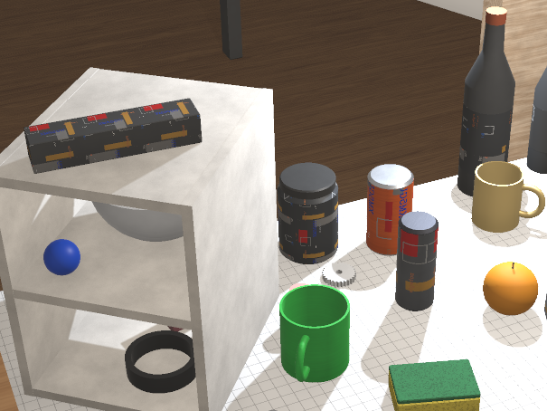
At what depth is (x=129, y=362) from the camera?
1.34 meters

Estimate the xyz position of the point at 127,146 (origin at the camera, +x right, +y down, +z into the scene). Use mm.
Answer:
(-162, -65, 1197)

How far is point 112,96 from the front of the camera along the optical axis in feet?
4.36

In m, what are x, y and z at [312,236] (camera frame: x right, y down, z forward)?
(0.055, 0.044, 1.534)

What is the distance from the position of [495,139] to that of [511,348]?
380 mm

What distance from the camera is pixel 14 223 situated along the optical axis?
48.98 inches

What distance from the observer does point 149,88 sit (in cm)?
134.5

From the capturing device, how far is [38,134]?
1.18m

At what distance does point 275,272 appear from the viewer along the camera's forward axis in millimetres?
1469

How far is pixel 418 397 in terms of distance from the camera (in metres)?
1.28

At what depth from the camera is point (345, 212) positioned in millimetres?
1681

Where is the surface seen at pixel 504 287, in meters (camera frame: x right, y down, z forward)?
(0.305, 0.108, 1.417)

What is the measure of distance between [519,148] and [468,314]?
1.25 metres

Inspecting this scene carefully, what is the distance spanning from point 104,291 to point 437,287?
50.0 centimetres

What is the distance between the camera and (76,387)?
1343mm

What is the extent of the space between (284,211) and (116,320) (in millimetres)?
281
